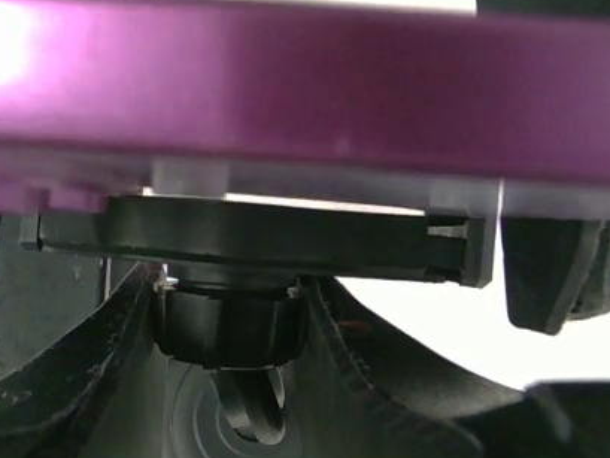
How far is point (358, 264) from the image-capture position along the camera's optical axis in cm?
12.0

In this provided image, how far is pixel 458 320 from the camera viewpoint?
0.330 meters

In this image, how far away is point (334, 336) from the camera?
102 millimetres

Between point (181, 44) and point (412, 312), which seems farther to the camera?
point (412, 312)

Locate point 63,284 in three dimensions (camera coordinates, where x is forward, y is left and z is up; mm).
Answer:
(320, 124, -28)

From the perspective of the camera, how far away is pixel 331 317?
10.9cm

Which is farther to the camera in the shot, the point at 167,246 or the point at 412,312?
the point at 412,312

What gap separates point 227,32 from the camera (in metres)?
0.046

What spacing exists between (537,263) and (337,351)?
0.110 ft

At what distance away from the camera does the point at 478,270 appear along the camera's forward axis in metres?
0.119

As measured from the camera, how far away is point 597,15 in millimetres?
80

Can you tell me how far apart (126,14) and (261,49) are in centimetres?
1.0

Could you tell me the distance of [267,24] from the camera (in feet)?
0.152

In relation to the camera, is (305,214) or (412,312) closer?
(305,214)

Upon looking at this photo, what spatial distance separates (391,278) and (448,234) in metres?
0.013

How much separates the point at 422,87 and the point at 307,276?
0.249 feet

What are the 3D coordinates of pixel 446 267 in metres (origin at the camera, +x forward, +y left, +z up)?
(0.121, -0.025, -0.007)

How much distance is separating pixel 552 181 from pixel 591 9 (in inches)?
1.66

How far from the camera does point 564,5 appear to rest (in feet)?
0.284

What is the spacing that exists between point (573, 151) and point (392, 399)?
0.039m

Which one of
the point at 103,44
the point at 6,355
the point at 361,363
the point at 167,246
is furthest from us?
the point at 6,355

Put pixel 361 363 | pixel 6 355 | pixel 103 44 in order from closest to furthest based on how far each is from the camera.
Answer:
pixel 103 44 → pixel 361 363 → pixel 6 355

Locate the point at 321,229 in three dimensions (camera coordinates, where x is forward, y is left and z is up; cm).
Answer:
(11.8, -0.3, 0.0)
